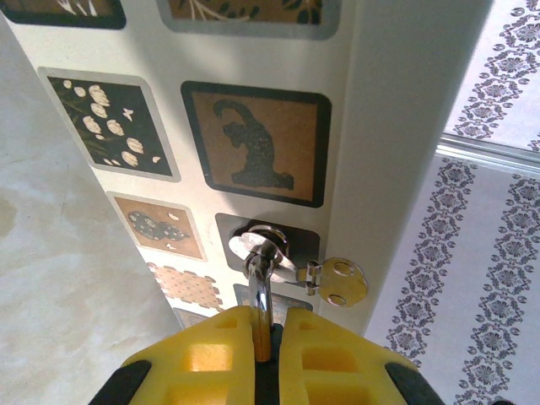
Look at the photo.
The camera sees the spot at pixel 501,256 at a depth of 63cm.
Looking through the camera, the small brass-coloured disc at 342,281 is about 9cm away.
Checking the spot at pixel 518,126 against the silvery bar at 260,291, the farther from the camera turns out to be the spot at pixel 518,126.
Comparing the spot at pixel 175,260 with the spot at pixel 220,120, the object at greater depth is the spot at pixel 175,260.
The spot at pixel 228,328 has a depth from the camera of 8cm.
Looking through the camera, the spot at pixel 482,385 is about 57cm away.
